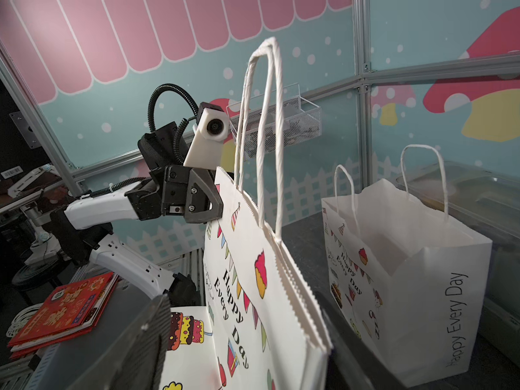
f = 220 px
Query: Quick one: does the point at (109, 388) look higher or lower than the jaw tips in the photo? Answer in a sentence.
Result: In the photo, the point at (109, 388) appears lower than the jaw tips.
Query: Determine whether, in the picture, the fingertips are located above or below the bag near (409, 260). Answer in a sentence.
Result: The fingertips appear below the bag near (409, 260) in the picture.
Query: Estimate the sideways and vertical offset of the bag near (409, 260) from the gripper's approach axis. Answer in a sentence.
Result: The sideways and vertical offset from the gripper's axis to the bag near (409, 260) is 22.7 cm to the right and 12.1 cm down.
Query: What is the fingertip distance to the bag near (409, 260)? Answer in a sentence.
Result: The fingertips are 30.3 cm from the bag near (409, 260).
